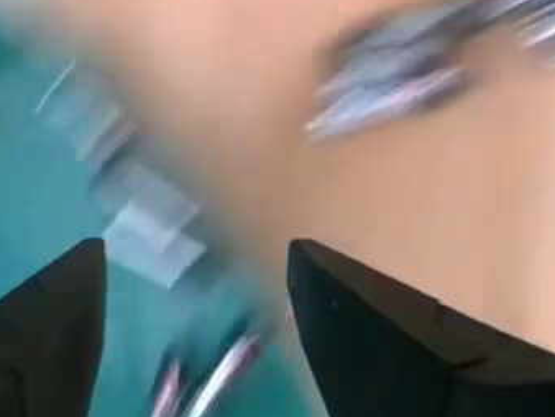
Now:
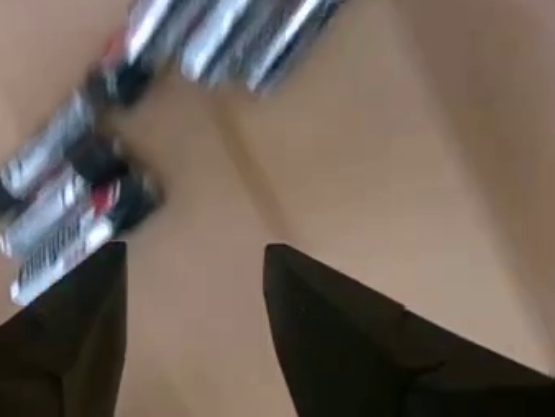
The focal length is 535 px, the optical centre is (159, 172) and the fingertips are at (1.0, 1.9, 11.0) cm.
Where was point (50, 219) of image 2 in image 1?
[378, 75]
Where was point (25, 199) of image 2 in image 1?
[370, 49]
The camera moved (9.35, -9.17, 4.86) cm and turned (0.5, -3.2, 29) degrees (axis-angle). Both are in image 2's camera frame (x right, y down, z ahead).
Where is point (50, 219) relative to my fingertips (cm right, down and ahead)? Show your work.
In image 1: (378, 75)
Lens distortion: small
Corrected for the turn = (378, 75) rotated by (-0.5, 3.2, -29) degrees = (336, -26)
Parallax in x = 336 - 50 = 286 px
Pixels from centre = 336 - 159 = 177 px
Depth = (focal length * move right - pixels from centre * move ahead) / parallax = (535 * 9.35 - 177 * 4.86) / 286 = (5002.25 - 860.22) / 286 = 4142.03 / 286 = 14.5 cm
Right of the camera = (x - centre x) * depth / focal length = (50 - 159) * 14.5 / 535 = -3.0 cm
Down from the camera = (y - centre y) * depth / focal length = (219 - 172) * 14.5 / 535 = 1.3 cm
Offset = (right, down, depth) - fingertips = (-3.0, 1.3, 14.5) - (1.0, 1.9, 11.0) = (-4.0, -0.6, 3.5) cm
If I closed now, would that point be between the fingertips? no
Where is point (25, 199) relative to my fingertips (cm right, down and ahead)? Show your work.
In image 1: (370, 49)
Lens distortion: small
Corrected for the turn = (370, 49) rotated by (-0.5, 3.2, -29) degrees = (316, -44)
Parallax in x = 316 - 25 = 291 px
Pixels from centre = 316 - 159 = 157 px
Depth = (focal length * move right - pixels from centre * move ahead) / parallax = (535 * 9.35 - 157 * 4.86) / 291 = (5002.25 - 763.02) / 291 = 4239.23 / 291 = 14.6 cm
Right of the camera = (x - centre x) * depth / focal length = (25 - 159) * 14.6 / 535 = -3.7 cm
Down from the camera = (y - centre y) * depth / focal length = (199 - 172) * 14.6 / 535 = 0.7 cm
Offset = (right, down, depth) - fingertips = (-3.7, 0.7, 14.6) - (1.0, 1.9, 11.0) = (-4.7, -1.2, 3.6) cm
If I closed now, would that point be between the fingertips? no
